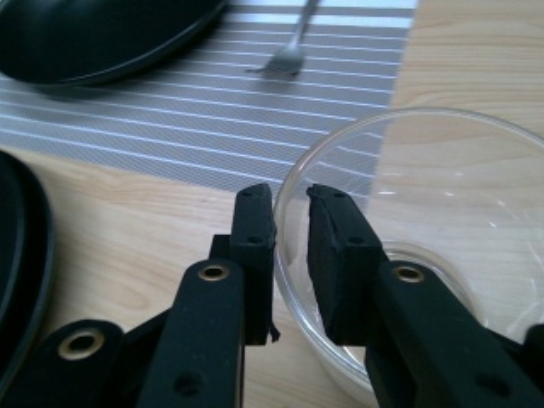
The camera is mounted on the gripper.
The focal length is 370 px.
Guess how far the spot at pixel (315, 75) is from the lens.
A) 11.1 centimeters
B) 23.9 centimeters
B
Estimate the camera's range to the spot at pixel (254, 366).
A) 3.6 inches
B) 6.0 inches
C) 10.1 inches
B
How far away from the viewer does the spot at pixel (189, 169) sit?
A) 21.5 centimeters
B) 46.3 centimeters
A
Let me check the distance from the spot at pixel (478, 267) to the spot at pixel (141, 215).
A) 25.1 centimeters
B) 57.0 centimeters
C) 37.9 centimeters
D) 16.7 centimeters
D
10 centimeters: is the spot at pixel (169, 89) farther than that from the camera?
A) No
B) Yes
B
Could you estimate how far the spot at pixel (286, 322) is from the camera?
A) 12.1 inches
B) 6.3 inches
B
